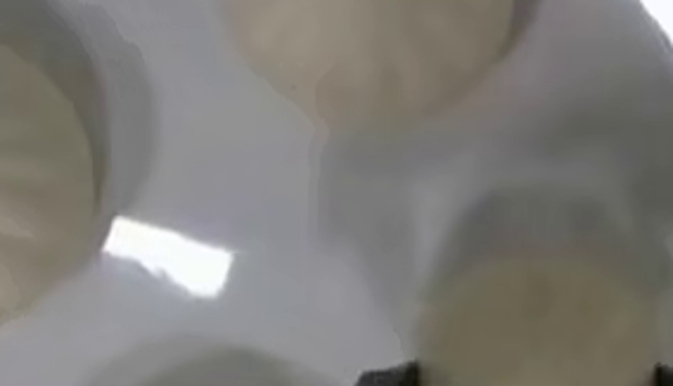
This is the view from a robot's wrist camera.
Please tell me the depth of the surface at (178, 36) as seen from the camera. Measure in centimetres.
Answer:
23.1 cm
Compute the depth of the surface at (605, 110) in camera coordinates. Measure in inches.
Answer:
8.9 in
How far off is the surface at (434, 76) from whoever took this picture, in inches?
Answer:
8.5 in
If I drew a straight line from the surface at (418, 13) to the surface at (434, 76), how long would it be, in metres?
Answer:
0.018 m
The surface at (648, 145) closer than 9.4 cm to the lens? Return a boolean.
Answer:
False
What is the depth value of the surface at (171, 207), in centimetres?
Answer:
23.6 cm
